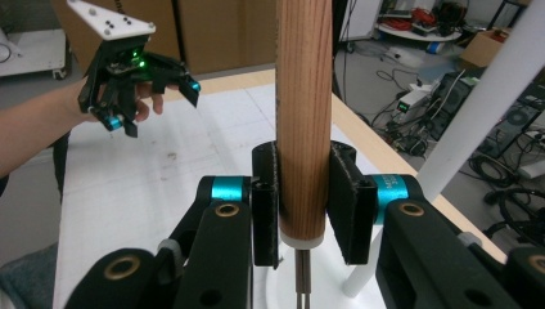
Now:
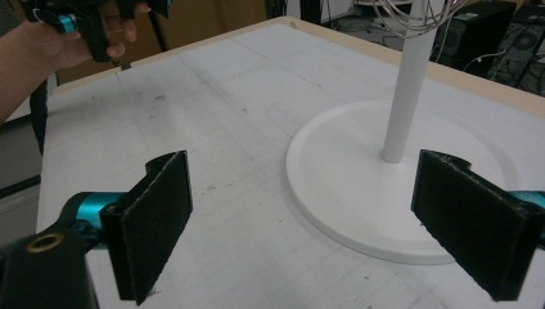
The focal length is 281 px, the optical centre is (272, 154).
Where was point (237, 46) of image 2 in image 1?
[250, 104]
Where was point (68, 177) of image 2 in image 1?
[84, 235]
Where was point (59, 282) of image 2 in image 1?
on the gripper
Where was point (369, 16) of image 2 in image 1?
[386, 42]
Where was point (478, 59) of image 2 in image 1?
hidden
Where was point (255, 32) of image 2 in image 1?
[269, 88]
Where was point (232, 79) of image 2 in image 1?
[239, 148]
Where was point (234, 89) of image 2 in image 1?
[239, 163]
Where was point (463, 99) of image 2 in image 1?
hidden
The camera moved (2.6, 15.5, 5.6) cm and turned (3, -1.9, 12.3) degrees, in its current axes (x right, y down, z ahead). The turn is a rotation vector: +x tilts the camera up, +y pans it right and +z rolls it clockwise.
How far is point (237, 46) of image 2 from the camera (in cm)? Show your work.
In image 1: (250, 104)
Lens distortion: small
Without the rotation = (250, 104) rotated by (-3, 1.9, -12.3) degrees = (251, 124)
Parallax in y = 124 − 46 = 78 px
Pixels from centre = 124 − 154 = -30 px
Depth = (focal length × move down − pixels from centre × move ahead) ÷ parallax = (281 × 15.5 − (-30) × 5.6) ÷ 78 = (4355.5 − (-168)) ÷ 78 = 4523.5 ÷ 78 = 58.0 cm
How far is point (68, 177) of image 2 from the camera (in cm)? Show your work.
In image 1: (84, 235)
Lens distortion: small
Without the rotation = (84, 235) rotated by (-3, 1.9, -12.3) degrees = (116, 287)
Parallax in y = 287 − 177 = 110 px
Pixels from centre = 287 − 154 = 133 px
Depth = (focal length × move down − pixels from centre × move ahead) ÷ parallax = (281 × 15.5 − 133 × 5.6) ÷ 110 = (4355.5 − 744.8) ÷ 110 = 3610.7 ÷ 110 = 32.8 cm
